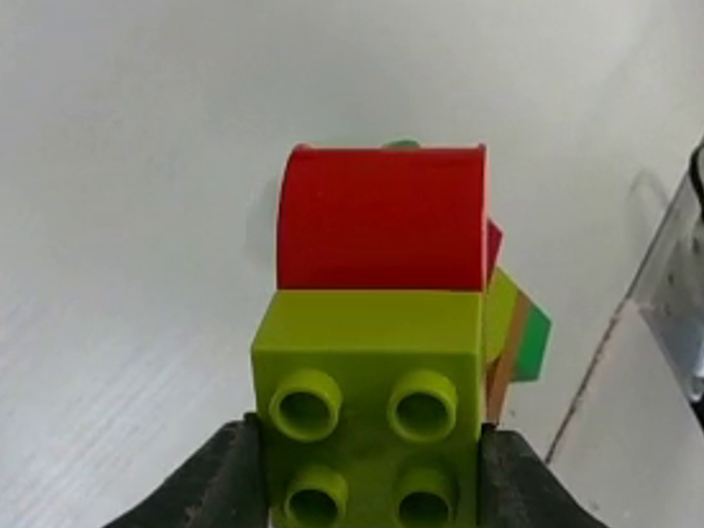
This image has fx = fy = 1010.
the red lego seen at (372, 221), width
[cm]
Something like 2.3 centimeters.
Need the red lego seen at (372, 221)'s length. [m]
That's around 0.032 meters.
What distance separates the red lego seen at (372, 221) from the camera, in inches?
6.1 inches or so.
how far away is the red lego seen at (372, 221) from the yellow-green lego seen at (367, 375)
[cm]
About 2.8 centimeters.
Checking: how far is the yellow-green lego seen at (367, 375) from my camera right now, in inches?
I'd say 5.4 inches.
